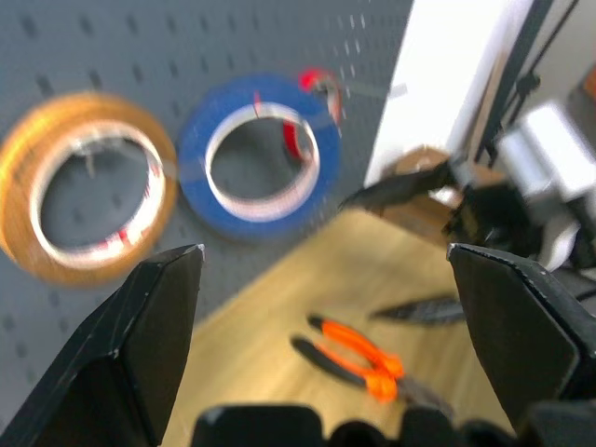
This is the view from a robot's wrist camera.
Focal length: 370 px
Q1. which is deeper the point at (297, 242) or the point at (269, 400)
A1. the point at (297, 242)

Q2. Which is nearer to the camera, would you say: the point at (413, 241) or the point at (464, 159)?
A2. the point at (464, 159)

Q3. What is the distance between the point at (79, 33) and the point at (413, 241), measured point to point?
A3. 18.1 in

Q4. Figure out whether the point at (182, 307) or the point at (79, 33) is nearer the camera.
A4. the point at (182, 307)

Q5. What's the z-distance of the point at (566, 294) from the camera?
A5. 2.8 in

